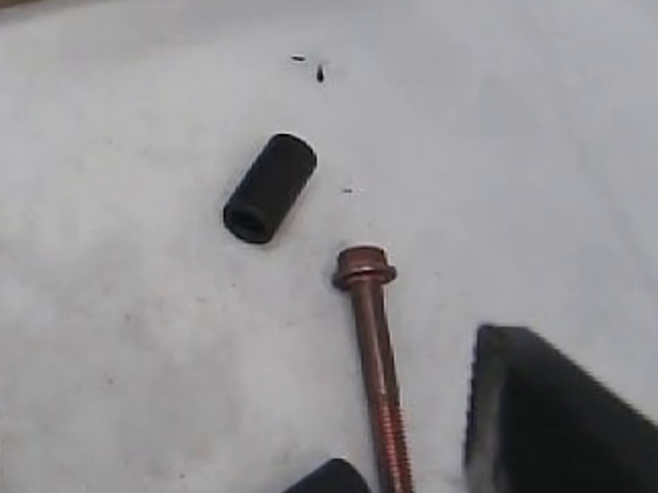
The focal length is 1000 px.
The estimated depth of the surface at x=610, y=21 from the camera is 43.4 centimeters.
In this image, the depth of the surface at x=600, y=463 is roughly 9.1 centimeters.
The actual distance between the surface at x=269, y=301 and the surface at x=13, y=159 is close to 8.6 centimeters.
